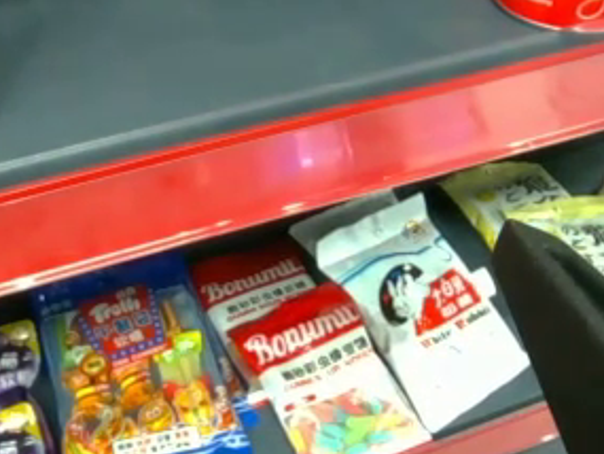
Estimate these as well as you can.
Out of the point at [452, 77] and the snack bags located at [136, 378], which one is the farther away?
snack bags located at [136, 378]
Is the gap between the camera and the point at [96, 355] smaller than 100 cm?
yes
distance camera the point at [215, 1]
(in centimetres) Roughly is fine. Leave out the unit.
36
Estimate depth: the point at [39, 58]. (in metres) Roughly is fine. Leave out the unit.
0.31
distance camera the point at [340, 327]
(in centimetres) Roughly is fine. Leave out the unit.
66
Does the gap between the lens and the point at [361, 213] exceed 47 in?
no
